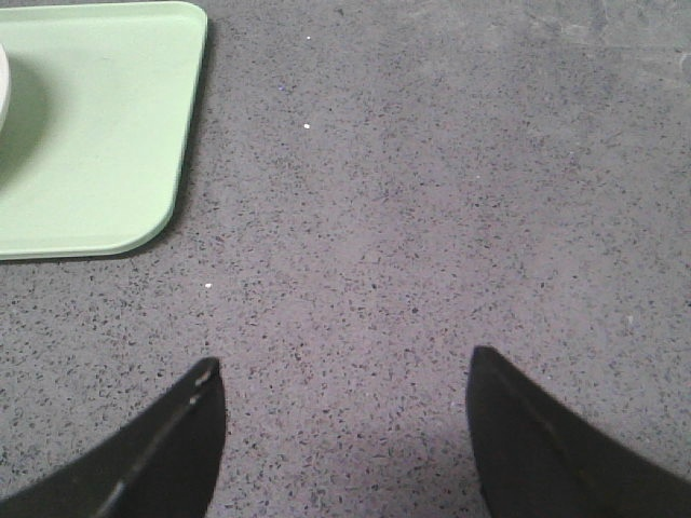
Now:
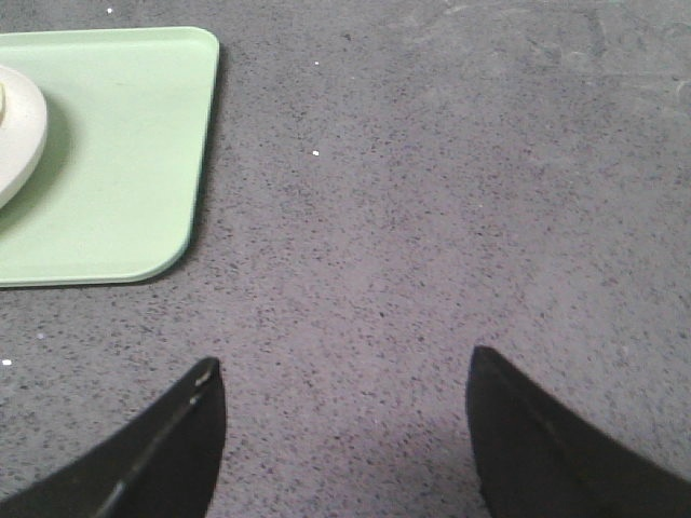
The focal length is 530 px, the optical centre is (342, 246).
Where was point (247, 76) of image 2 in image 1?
[236, 50]
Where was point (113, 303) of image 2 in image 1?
[92, 277]
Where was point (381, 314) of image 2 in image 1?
[373, 286]
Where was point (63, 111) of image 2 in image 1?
[44, 85]
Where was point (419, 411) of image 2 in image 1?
[413, 383]
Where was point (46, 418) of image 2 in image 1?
[17, 394]
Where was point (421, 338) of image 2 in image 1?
[415, 309]
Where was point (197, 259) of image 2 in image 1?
[180, 232]
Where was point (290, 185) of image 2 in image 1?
[280, 157]
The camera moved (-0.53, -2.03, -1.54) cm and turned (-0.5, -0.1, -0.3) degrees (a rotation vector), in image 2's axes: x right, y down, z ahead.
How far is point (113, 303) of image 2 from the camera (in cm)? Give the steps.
Match in image 1: (92, 277)
Lens distortion: small
Corrected for the turn = (92, 277) rotated by (0.5, 0.1, 0.3) degrees = (93, 271)
Shift in y = 271 − 303 = -32 px
Pixels from centre = 271 − 246 = 25 px
Depth = (focal length × move down − pixels from centre × move ahead) ÷ shift = (530 × (-2.03) − 25 × (-1.54)) ÷ (-32) = (-1075.9 − (-38.5)) ÷ (-32) = -1037.4 ÷ (-32) = 32.4 cm
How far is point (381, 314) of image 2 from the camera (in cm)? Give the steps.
Match in image 1: (373, 286)
Lens distortion: small
Corrected for the turn = (373, 286) rotated by (0.5, 0.1, 0.3) degrees = (374, 282)
Shift in y = 282 − 314 = -32 px
Pixels from centre = 282 − 246 = 36 px
Depth = (focal length × move down − pixels from centre × move ahead) ÷ shift = (530 × (-2.03) − 36 × (-1.54)) ÷ (-32) = (-1075.9 − (-55.44)) ÷ (-32) = -1020.46 ÷ (-32) = 31.9 cm
